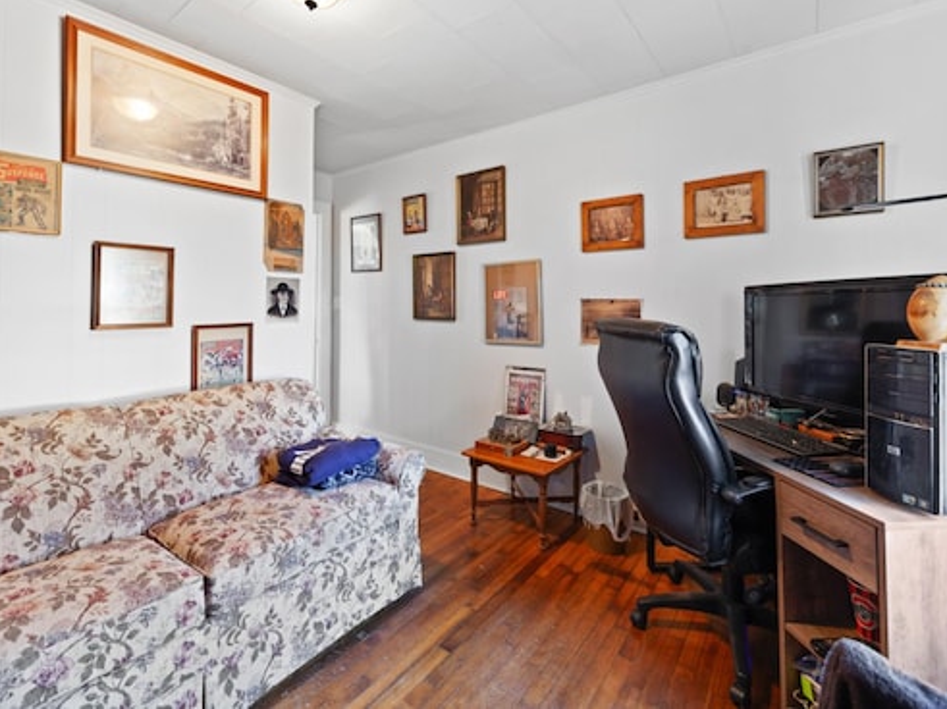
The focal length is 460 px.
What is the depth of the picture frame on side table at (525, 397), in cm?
301.8
